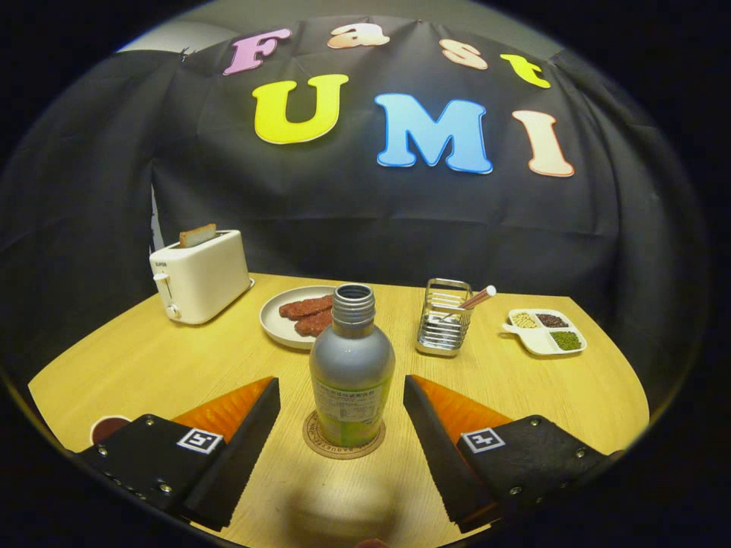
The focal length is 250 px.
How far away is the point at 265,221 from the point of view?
75.0cm

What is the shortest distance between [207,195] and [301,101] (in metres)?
0.514

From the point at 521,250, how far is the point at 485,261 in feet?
0.395

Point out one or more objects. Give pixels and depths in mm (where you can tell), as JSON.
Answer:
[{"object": "dark red cup", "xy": [108, 428]}, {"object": "silver bottle", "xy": [352, 365], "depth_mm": 140}, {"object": "round cork coaster", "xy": [343, 452], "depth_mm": 190}, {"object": "metal wire holder", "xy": [445, 320]}, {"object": "wooden table", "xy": [538, 388], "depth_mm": 253}, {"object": "cream toaster", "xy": [199, 278], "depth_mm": 410}]

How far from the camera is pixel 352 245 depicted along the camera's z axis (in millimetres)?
726

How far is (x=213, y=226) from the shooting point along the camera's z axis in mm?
524

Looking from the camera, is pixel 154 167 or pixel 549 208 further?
pixel 154 167

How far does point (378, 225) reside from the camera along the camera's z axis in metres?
0.691

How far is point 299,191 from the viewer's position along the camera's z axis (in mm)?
698

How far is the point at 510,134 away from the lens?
1.678ft

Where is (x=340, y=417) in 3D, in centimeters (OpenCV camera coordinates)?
(-1.7, 12.6, 16.1)

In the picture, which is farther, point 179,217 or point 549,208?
point 179,217

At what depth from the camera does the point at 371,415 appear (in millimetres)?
167

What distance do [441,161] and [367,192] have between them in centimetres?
23.1

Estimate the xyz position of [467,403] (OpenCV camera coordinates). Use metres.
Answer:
(0.054, 0.074, 0.103)

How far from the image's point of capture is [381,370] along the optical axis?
148 millimetres

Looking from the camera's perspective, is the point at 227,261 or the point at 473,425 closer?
the point at 473,425

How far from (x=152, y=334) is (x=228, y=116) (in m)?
0.851
